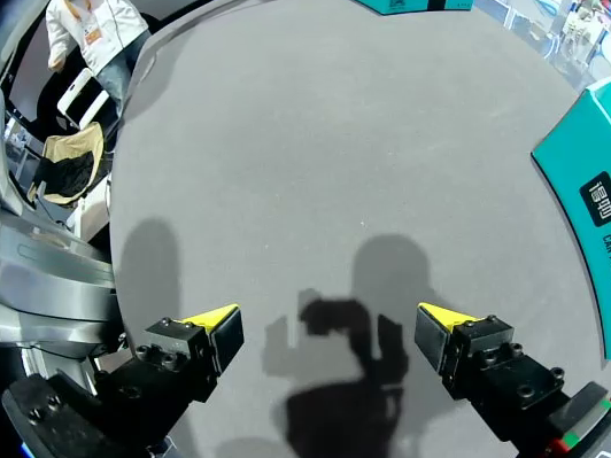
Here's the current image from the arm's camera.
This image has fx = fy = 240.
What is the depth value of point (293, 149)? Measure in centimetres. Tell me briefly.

27.4 centimeters, roughly.

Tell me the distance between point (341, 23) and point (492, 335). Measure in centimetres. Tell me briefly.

Somewhere around 52.7 centimeters.

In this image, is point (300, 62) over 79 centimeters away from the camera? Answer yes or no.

no

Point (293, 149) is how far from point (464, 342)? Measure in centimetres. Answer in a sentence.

The distance is about 25.8 centimeters.

